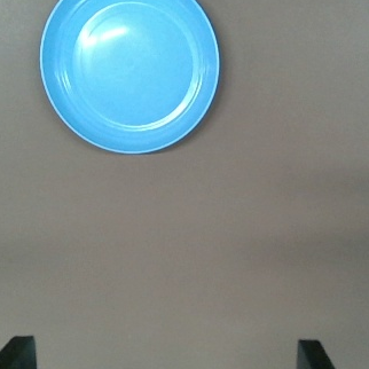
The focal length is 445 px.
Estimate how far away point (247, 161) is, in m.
0.537
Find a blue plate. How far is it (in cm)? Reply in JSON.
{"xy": [130, 62], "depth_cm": 50.3}
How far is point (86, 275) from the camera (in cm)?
57.4
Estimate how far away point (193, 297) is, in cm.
58.0
